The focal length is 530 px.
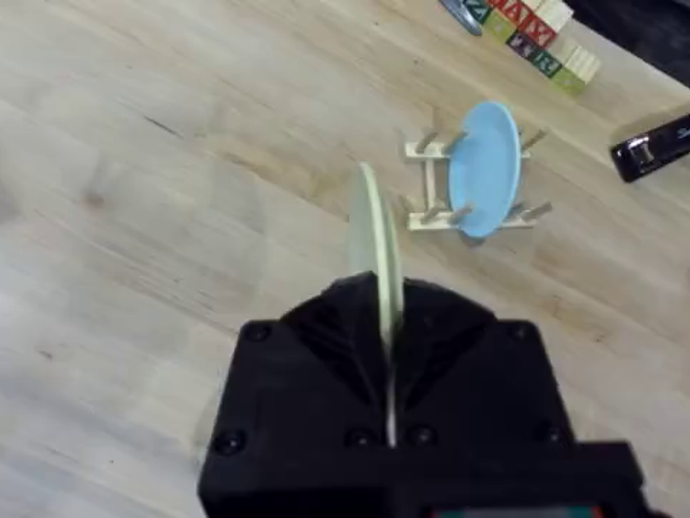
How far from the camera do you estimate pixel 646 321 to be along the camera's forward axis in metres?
0.51

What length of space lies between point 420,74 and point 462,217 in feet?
0.52

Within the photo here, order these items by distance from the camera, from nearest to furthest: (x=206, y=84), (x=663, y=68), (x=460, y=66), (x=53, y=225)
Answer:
1. (x=53, y=225)
2. (x=206, y=84)
3. (x=460, y=66)
4. (x=663, y=68)

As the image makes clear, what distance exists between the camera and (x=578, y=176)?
1.710ft

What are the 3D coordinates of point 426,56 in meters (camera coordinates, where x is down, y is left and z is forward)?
(-0.202, -0.081, 0.517)

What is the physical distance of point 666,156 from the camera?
19.01 inches

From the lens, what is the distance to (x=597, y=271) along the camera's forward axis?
51.0 centimetres

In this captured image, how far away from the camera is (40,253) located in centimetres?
44.9

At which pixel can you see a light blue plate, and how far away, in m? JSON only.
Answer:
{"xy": [485, 164], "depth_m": 0.435}

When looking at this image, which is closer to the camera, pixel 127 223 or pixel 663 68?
pixel 127 223

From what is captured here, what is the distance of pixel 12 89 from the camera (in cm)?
46.3

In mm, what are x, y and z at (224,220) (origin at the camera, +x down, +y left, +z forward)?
(-34, 104, 471)

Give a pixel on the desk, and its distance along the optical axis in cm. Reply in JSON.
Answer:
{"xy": [134, 216], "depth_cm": 46.2}

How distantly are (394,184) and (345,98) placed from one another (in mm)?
95

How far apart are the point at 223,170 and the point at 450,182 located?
0.679 feet

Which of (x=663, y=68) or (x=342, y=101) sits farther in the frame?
(x=663, y=68)

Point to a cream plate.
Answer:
(377,252)

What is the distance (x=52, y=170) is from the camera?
1.504 feet

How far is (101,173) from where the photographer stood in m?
0.46

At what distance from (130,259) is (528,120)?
39.8cm
